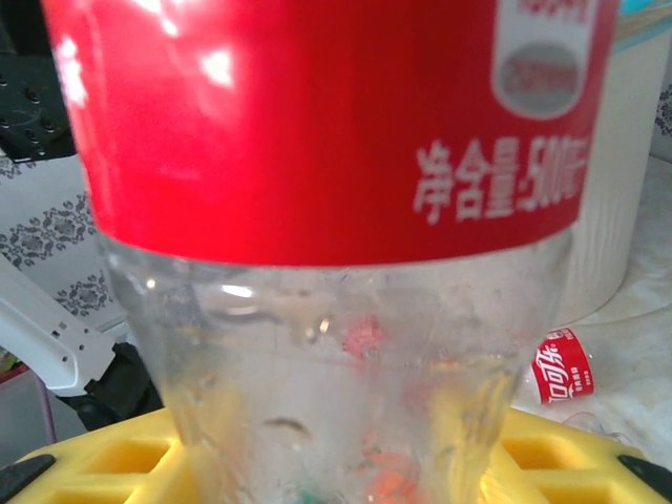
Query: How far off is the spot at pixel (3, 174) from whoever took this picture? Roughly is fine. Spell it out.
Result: fifty-nine centimetres
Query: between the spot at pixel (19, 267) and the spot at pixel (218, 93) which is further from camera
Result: the spot at pixel (19, 267)
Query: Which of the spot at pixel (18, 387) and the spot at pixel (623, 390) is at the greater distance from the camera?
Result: the spot at pixel (18, 387)
